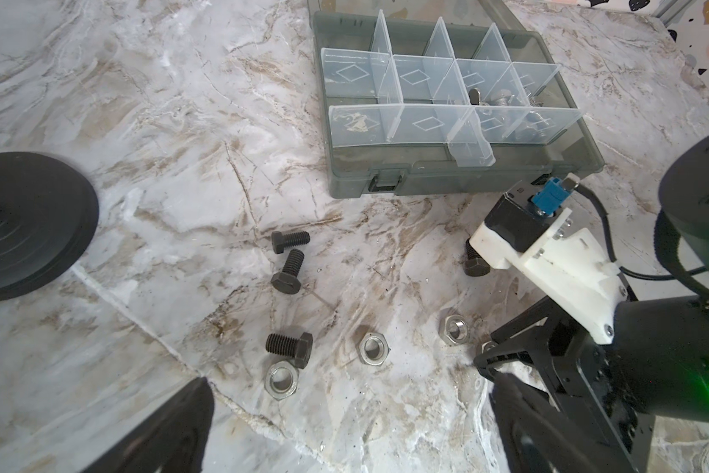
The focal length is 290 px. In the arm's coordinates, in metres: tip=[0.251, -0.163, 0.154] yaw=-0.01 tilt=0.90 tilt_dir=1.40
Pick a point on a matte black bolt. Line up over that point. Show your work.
Matte black bolt: at (295, 348)
Spot straight below the gripper: (318, 374)
Gap right in the image: about -0.018 m
Gap up in the image: about 0.018 m
Image right, in the arm's axes = (cos(yaw), sin(yaw)) = (cos(-0.01), sin(-0.01)) = (1.000, -0.010)
Image up, in the arm's axes = (-sin(yaw), cos(yaw)) = (0.010, 1.000)
Move = gap right * image right + gap up * image up = -0.018 * (1.000, -0.010) + 0.018 * (0.010, 1.000) = (-0.018, 0.018) m
Goal = tip + move = (0.251, -0.163) + (-0.018, 0.018) = (0.233, -0.145) m
Length of the move = sqrt((-0.018)^2 + 0.018^2) = 0.025 m
Lined up before the move (within 0.02 m)? 0.025 >= 0.02, so no
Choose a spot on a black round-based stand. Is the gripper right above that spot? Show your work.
Black round-based stand: at (24, 203)
Spot straight below the gripper: (318, 374)
Gap right in the image: about -0.230 m
Gap up in the image: about 0.115 m
Image right, in the arm's axes = (cos(yaw), sin(yaw)) = (cos(-0.01), sin(-0.01)) = (1.000, -0.010)
Image up, in the arm's axes = (-sin(yaw), cos(yaw)) = (0.010, 1.000)
Move = gap right * image right + gap up * image up = -0.230 * (1.000, -0.010) + 0.115 * (0.010, 1.000) = (-0.229, 0.117) m
Goal = tip + move = (0.251, -0.163) + (-0.229, 0.117) = (0.022, -0.046) m
Length of the move = sqrt((-0.229)^2 + 0.117^2) = 0.257 m
Lined up (within 0.02 m)? 0.257 >= 0.02, so no
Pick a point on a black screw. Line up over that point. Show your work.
Black screw: at (284, 279)
Spot straight below the gripper: (318, 374)
Gap right in the image: about -0.032 m
Gap up in the image: about 0.066 m
Image right, in the arm's axes = (cos(yaw), sin(yaw)) = (cos(-0.01), sin(-0.01)) = (1.000, -0.010)
Image up, in the arm's axes = (-sin(yaw), cos(yaw)) = (0.010, 1.000)
Move = gap right * image right + gap up * image up = -0.032 * (1.000, -0.010) + 0.066 * (0.010, 1.000) = (-0.031, 0.066) m
Goal = tip + move = (0.251, -0.163) + (-0.031, 0.066) = (0.220, -0.097) m
Length of the move = sqrt((-0.031)^2 + 0.066^2) = 0.073 m
Lined up before the move (within 0.02 m)? 0.073 >= 0.02, so no
